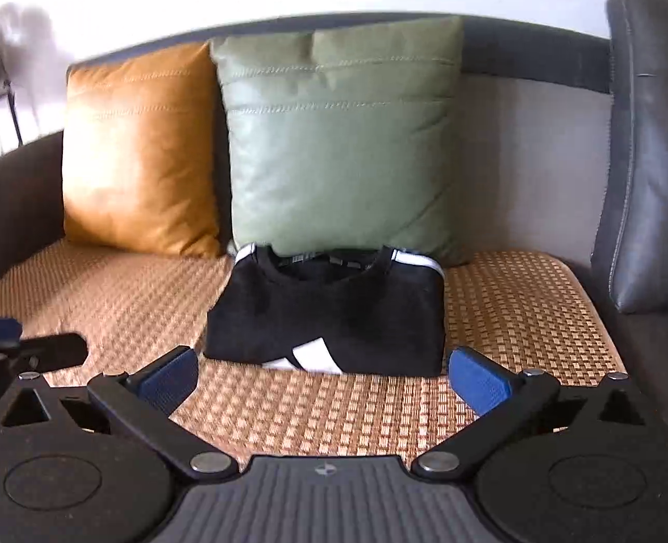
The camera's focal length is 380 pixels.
Subtracting the depth of the point at 590,376 from that of the point at 20,297 gives 180 millimetres.
Measured point to point, the point at 20,297 and the point at 377,262 are 675 millimetres apart.
The point at 628,170 is at a depth of 471 millimetres.
Seen from the camera, of the point at 297,54 and the point at 47,19 the further one is the point at 47,19.
